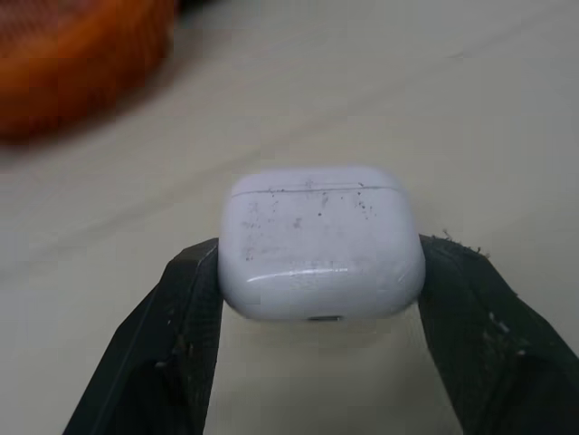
<question>Give an estimate of the distance between the earbud case at pixel [321, 236] and the lid at pixel [317, 179].</question>
<answer>1.9 centimeters</answer>
<question>What depth does the camera see the earbud case at pixel [321, 236] at?
(a) 38.3 centimeters
(b) 18.1 centimeters
(c) 8.5 centimeters
(d) 4.0 centimeters</question>
<answer>c</answer>
<question>Checking: how far is the surface at [333, 281] from my camera right now?
(a) 3.8 centimeters
(b) 7.9 centimeters</question>
<answer>b</answer>
<question>camera-to-surface at [370, 202] minus camera-to-surface at [137, 326]?
(a) 4.2 centimeters
(b) 2.7 centimeters</question>
<answer>b</answer>
<question>Estimate depth: the lid at pixel [317, 179].
(a) 9.7 centimeters
(b) 5.3 centimeters
(c) 17.7 centimeters
(d) 32.3 centimeters</question>
<answer>a</answer>
<question>Of the surface at [275, 191] and the surface at [446, 375], which one is farther from the camera?
(a) the surface at [446, 375]
(b) the surface at [275, 191]</question>
<answer>b</answer>
